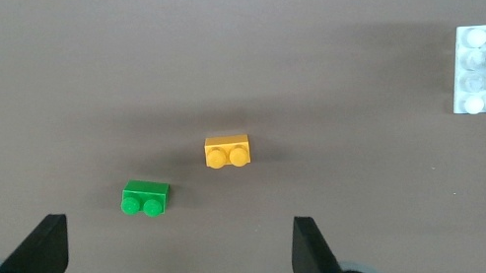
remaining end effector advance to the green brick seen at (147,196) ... 35.7 centimeters.
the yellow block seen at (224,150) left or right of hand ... Right.
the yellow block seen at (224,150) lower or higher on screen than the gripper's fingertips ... Higher.
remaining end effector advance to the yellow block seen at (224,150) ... 36.6 centimeters.
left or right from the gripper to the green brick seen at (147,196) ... Left.
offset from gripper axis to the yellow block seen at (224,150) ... 3.5 centimeters right, 6.8 centimeters down.
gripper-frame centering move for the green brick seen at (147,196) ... 7.2 centimeters left, 13.2 centimeters down.
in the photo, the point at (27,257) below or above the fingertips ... Below.
